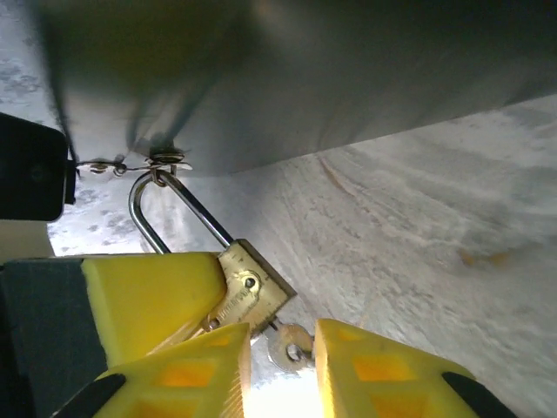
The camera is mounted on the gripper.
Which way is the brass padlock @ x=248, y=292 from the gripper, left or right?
Left
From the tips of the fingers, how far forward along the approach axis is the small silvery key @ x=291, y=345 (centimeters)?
About 0.6 cm
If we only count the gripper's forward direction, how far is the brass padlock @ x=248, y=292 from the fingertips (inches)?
About 0.5 in
